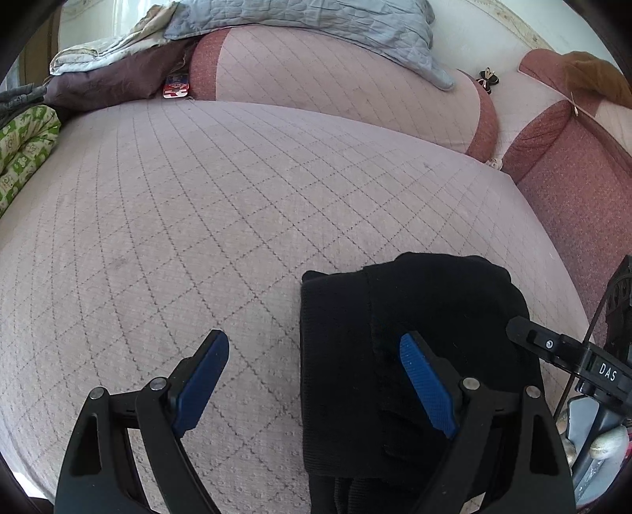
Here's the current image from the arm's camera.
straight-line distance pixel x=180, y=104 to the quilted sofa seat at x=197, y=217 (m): 0.381
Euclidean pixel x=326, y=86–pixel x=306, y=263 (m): 0.431
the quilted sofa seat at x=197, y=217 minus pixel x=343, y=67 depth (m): -0.179
